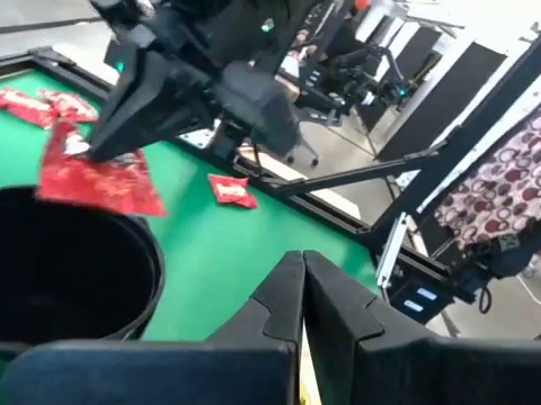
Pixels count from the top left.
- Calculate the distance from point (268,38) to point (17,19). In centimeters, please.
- ~346.0 cm
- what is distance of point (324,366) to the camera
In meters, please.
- ~0.080 m
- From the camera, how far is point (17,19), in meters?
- ~2.794 m
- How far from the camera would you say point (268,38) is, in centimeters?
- ~24.3 cm
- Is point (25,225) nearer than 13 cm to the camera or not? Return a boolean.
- false
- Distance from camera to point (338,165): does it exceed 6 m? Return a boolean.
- false
